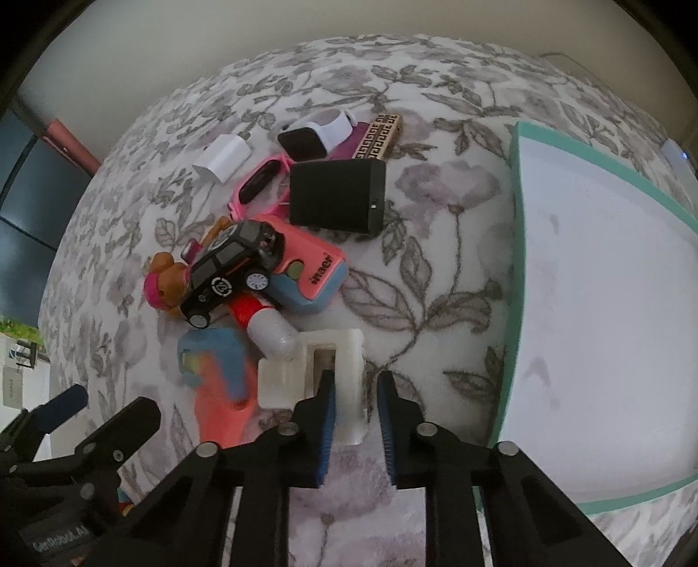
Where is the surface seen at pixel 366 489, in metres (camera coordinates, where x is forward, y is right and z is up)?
(0.121, 0.007, -0.099)

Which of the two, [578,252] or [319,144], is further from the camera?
[319,144]

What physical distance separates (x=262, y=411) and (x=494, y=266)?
0.161m

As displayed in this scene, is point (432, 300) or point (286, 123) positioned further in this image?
point (286, 123)

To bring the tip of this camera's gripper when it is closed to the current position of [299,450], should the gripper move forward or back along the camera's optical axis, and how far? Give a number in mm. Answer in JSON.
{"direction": "back", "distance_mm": 58}

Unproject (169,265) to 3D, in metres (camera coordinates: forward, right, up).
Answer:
(0.154, -0.129, 0.029)

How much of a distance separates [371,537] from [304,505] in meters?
0.044

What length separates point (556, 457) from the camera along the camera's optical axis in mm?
101

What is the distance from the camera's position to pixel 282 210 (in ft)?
0.565

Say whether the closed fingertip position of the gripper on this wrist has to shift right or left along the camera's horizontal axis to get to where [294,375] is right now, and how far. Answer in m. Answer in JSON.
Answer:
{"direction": "left", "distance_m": 0.028}

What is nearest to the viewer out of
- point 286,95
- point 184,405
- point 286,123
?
point 184,405

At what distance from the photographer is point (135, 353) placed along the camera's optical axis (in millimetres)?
180

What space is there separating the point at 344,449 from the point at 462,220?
0.498ft

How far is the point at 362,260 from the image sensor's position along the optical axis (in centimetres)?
15.9

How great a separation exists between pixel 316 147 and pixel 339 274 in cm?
10.8

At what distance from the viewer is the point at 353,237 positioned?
16.4 centimetres

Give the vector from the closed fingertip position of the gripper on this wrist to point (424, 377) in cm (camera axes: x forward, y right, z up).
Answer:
(0.4, 3.6, 0.0)

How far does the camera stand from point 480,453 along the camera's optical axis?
67 mm

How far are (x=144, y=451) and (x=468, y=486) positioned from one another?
24.5 centimetres

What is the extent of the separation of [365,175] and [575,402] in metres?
0.172

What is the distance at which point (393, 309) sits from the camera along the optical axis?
5.78 inches

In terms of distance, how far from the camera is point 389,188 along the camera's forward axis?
0.555 ft

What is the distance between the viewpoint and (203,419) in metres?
0.121

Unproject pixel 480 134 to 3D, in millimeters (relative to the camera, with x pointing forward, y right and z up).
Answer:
(167, 102, 140)

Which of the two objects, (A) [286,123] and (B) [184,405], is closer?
(B) [184,405]

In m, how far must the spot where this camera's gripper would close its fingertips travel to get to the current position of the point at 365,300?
0.046

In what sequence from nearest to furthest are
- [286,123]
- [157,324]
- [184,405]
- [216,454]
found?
[216,454] < [184,405] < [157,324] < [286,123]
